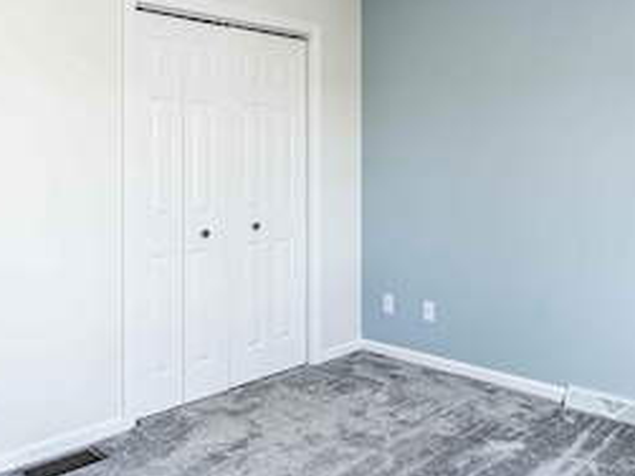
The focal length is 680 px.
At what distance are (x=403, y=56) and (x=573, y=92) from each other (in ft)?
3.66

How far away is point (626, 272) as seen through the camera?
3.31 metres

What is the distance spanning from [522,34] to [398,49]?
2.74ft

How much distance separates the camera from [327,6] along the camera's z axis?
4.07 metres

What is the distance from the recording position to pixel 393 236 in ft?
14.0

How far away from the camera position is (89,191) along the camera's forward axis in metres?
3.06

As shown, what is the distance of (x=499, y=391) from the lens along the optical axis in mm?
3746

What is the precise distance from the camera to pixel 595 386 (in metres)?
3.47

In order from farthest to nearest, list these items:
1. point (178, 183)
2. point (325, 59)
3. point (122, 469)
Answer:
point (325, 59) > point (178, 183) > point (122, 469)

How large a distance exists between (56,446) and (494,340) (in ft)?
7.45

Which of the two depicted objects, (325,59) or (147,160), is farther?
(325,59)

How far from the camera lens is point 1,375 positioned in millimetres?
2856

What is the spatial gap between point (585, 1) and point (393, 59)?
1.23 m

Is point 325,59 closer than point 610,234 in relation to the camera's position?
No

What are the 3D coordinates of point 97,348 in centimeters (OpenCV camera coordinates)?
(-99, 48, 317)

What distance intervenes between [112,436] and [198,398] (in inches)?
21.4

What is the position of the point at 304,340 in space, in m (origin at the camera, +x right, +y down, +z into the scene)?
(-0.07, 0.60, 4.21)

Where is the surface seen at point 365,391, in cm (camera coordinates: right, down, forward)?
(26, 80, 375)

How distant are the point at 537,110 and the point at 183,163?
1871 millimetres

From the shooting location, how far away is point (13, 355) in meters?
2.89

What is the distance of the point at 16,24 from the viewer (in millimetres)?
2727

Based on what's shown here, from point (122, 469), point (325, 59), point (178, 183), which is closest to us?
point (122, 469)

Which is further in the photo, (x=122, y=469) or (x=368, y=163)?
(x=368, y=163)
